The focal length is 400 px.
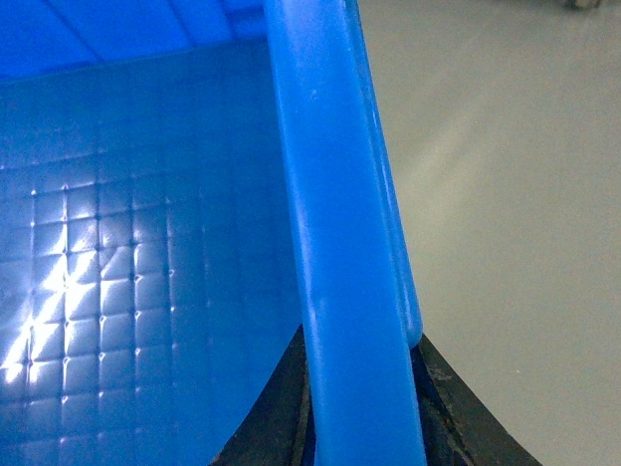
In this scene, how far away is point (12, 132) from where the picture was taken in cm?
26.9

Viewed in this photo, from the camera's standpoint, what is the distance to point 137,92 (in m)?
0.261

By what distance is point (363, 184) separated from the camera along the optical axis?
0.226 feet

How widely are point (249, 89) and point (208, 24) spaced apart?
0.045 metres

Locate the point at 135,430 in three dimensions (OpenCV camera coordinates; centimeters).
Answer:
(-9.3, 10.5, 21.0)

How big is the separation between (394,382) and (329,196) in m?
0.032

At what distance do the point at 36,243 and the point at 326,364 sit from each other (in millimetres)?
254

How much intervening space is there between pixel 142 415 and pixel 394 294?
19.8cm

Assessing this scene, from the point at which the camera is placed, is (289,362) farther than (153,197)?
No

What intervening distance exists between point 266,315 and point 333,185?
0.170 meters

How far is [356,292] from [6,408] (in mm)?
254

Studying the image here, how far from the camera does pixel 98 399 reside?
217 mm

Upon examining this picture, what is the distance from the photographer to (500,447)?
0.203 feet

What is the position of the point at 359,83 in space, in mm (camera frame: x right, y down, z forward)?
(9, -28, 74)

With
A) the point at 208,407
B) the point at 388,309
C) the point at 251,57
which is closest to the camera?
the point at 388,309

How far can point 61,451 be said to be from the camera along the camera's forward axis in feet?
0.711

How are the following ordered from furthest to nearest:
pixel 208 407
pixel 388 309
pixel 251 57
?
pixel 251 57
pixel 208 407
pixel 388 309

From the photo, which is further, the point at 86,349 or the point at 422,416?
the point at 86,349

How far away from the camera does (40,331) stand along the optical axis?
231mm

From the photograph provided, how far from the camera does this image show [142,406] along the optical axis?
21.2 centimetres

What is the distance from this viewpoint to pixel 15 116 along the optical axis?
10.76 inches

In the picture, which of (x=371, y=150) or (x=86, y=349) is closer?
(x=371, y=150)

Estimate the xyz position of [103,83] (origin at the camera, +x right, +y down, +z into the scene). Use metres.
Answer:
(-0.138, -0.100, 0.268)
